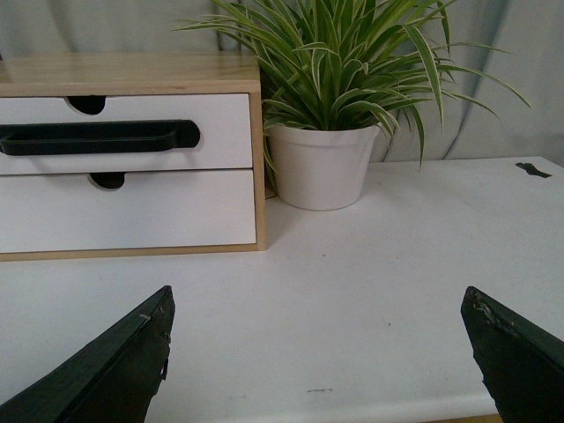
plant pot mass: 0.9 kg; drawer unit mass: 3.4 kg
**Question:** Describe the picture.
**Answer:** A leafy potted plant stands on a white tabletop beside a wooden unit with white drawers, with dark gripper fingers at the lower edges.

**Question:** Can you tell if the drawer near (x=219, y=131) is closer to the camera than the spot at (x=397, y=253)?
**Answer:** yep

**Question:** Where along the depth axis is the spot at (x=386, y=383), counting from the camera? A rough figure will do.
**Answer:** 292 millimetres, roughly.

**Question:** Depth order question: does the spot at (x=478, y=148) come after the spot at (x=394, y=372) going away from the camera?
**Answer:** yep

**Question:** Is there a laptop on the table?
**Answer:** No, there is no laptop on the table.

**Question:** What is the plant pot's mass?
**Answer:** The plant pot's mass is 0.9 kg.

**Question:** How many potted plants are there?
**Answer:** One potted plant.

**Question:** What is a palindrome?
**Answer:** A palindrome is a word or phrase that reads the same forwards and backwards.

